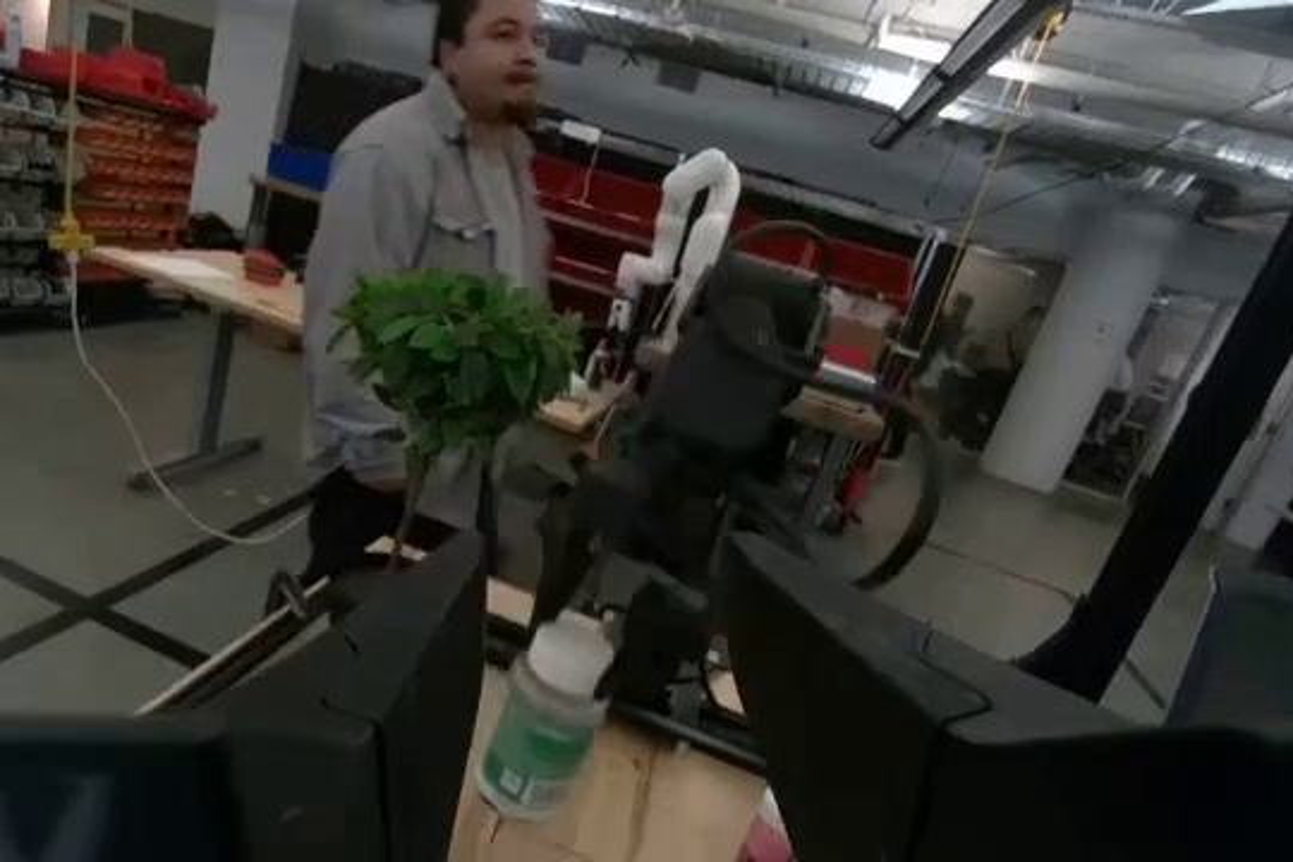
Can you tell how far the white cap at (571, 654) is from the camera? 455 millimetres.
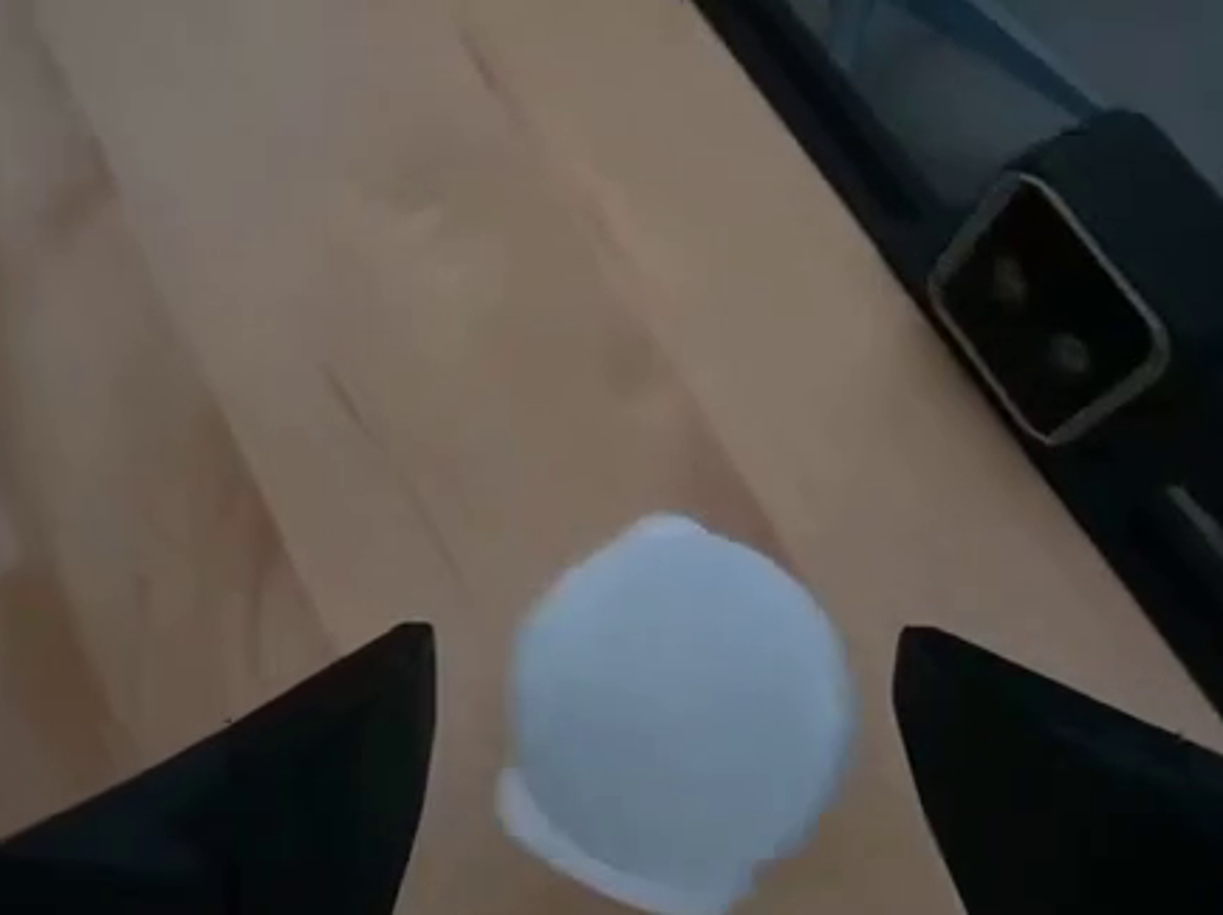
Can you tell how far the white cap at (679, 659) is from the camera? 105 millimetres.
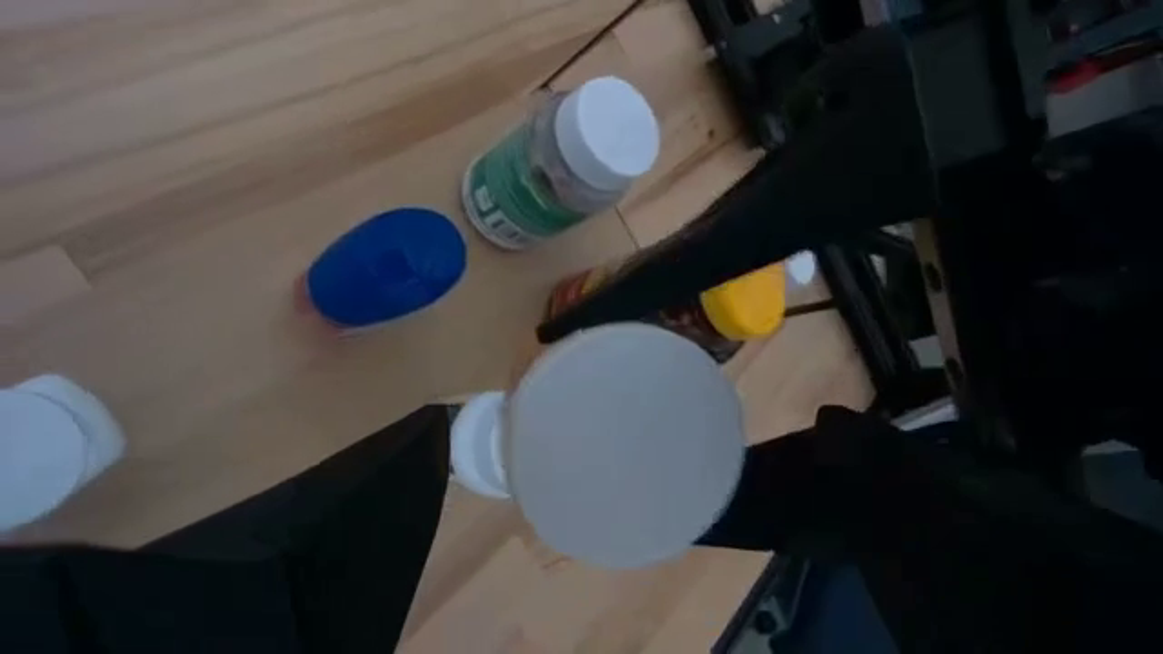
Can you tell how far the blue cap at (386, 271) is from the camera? 221 millimetres.
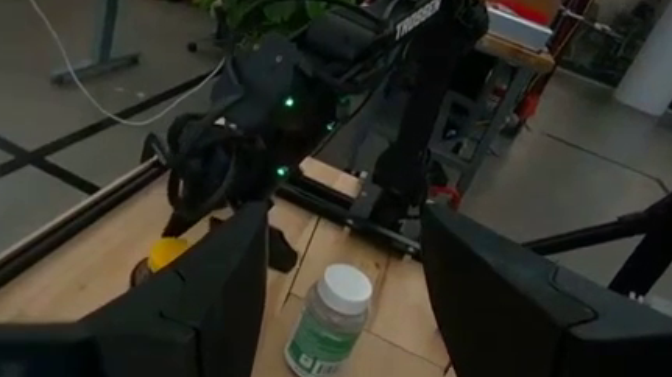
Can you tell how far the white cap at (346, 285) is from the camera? 473 millimetres.
